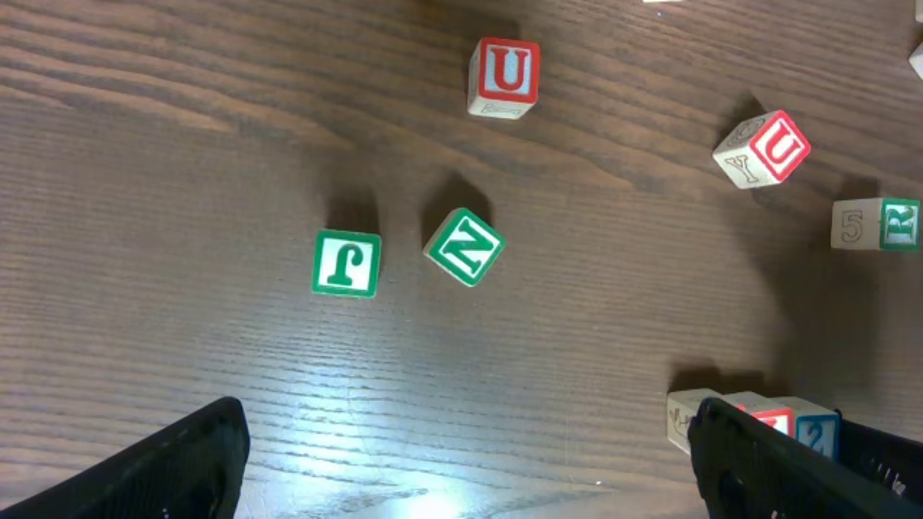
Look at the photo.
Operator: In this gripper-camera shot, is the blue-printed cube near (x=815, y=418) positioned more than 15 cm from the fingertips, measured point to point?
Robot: yes
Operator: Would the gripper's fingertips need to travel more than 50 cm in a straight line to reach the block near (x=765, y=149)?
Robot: no
